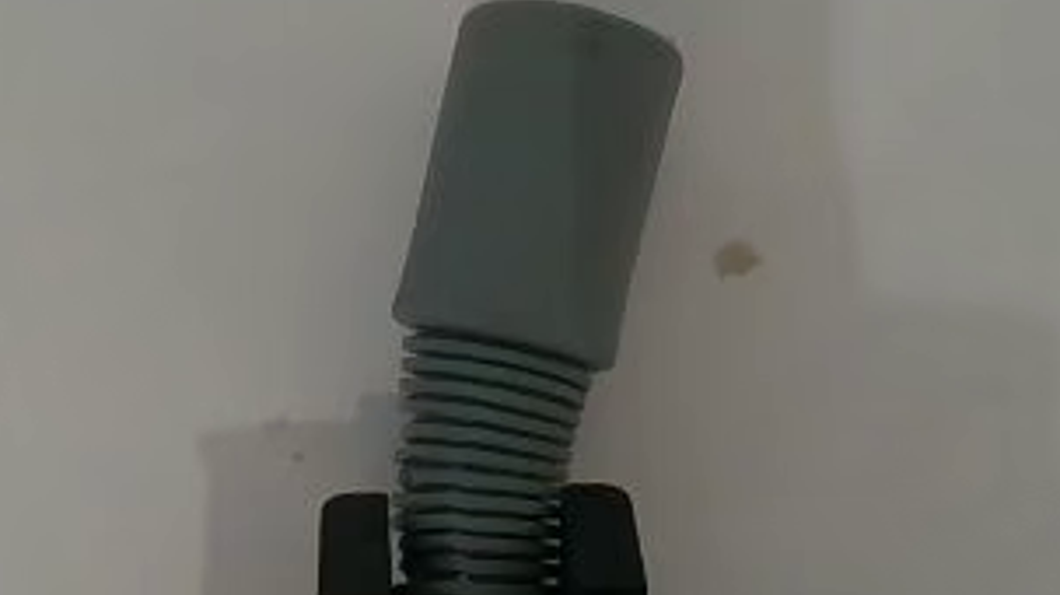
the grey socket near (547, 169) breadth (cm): 3
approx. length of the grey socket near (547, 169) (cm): 4
